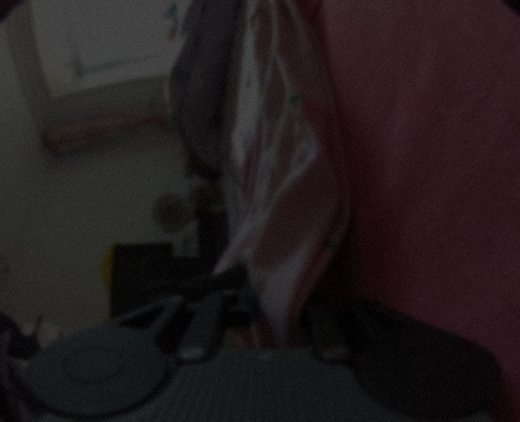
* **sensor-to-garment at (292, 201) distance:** 11.1 centimeters.
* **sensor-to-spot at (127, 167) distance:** 219.1 centimeters.
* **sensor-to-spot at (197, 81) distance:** 71.9 centimeters.
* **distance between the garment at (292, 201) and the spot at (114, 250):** 197.8 centimeters.
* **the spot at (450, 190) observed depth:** 6.5 centimeters.
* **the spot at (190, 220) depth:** 167.9 centimeters.
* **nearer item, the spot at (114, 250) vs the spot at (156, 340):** The spot at (156, 340).
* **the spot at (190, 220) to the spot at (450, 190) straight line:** 172.0 centimeters.
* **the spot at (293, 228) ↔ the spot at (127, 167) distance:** 259.6 centimeters.
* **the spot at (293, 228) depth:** 11.2 centimeters.
